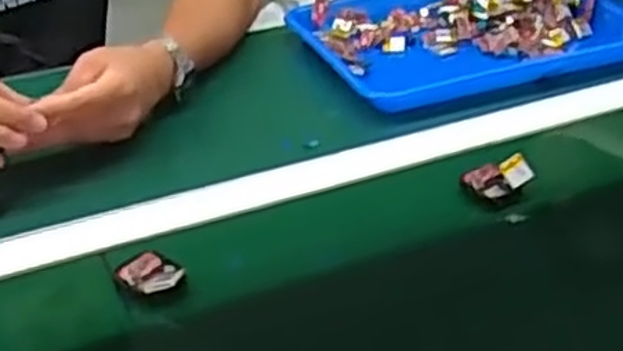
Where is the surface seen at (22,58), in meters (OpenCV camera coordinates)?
(-0.302, -0.122, 0.983)

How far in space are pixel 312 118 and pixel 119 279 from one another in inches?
10.31

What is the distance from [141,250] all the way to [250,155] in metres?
0.160

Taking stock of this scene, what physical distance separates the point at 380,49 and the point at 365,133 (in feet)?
0.554

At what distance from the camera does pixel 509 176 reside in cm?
70.2

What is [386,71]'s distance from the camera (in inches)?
34.52

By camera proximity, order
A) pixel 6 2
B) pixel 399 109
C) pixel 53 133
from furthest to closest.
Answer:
pixel 6 2
pixel 399 109
pixel 53 133

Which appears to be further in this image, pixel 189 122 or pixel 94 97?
pixel 189 122

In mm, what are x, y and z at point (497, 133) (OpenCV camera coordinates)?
(159, -36, 775)

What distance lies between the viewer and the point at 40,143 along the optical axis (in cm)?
71.0

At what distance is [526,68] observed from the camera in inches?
34.43

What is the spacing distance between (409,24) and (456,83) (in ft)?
0.495

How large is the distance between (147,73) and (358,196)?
21.2cm

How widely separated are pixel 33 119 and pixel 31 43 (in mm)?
318

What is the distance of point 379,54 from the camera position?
0.923 m

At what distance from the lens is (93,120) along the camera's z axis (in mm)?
726

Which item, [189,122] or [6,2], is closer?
[189,122]

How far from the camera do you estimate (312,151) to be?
2.564 ft

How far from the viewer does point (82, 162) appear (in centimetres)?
78.0

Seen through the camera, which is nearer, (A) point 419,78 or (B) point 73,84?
(B) point 73,84

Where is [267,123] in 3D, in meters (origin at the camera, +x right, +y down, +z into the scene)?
(-0.039, -0.046, 0.816)

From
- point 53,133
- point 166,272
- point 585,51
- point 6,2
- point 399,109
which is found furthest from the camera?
point 6,2

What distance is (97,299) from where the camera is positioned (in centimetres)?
62.2
